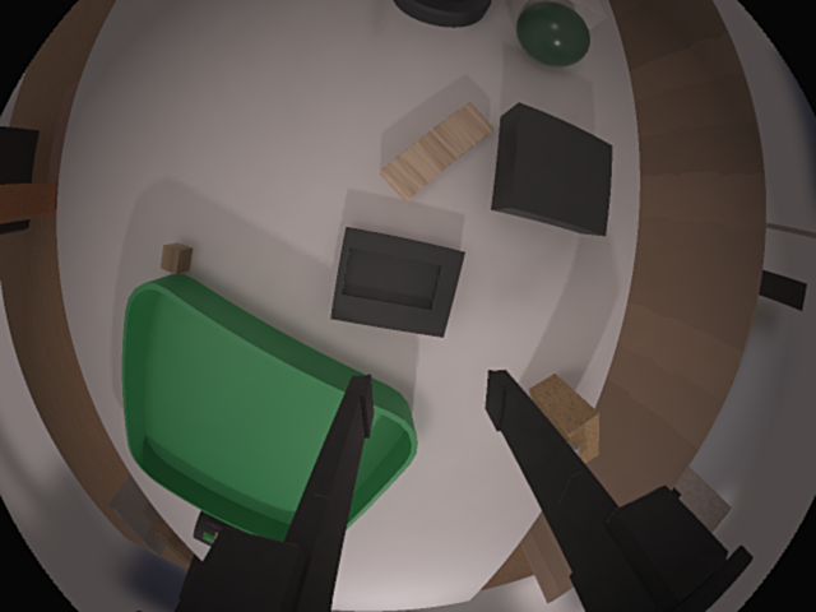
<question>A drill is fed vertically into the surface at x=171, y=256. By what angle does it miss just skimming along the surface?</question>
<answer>89 degrees.</answer>
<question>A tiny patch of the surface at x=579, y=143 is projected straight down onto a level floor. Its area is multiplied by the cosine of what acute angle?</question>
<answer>0 degrees.</answer>
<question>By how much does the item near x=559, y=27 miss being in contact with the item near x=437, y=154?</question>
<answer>8.4 centimetres.</answer>
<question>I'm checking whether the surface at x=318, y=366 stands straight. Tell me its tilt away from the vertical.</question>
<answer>0 degrees.</answer>
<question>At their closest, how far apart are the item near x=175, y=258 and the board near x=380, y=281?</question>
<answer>13.4 centimetres.</answer>
